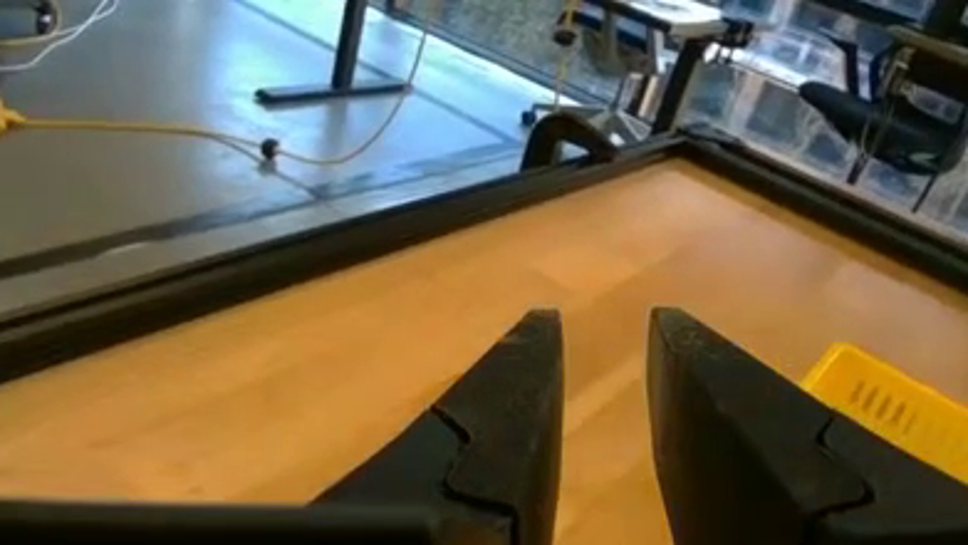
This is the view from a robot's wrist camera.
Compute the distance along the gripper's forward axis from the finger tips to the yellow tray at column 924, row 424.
23.1 centimeters or so.

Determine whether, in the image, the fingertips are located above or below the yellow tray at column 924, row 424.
The fingertips appear above the yellow tray at column 924, row 424 in the image.

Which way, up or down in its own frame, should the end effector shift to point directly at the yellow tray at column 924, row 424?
Go down.

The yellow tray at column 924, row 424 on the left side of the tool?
No.

